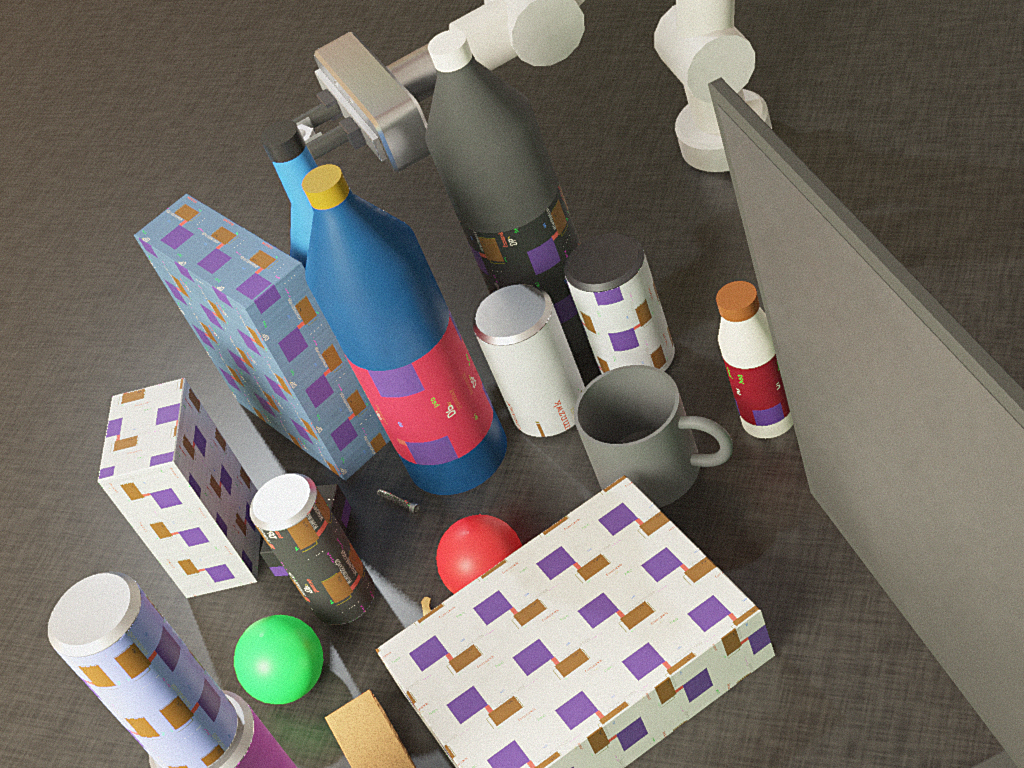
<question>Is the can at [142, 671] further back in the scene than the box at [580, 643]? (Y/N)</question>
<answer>N</answer>
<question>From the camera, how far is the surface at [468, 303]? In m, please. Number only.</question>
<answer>1.46</answer>
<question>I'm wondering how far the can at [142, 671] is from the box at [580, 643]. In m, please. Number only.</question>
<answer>0.36</answer>
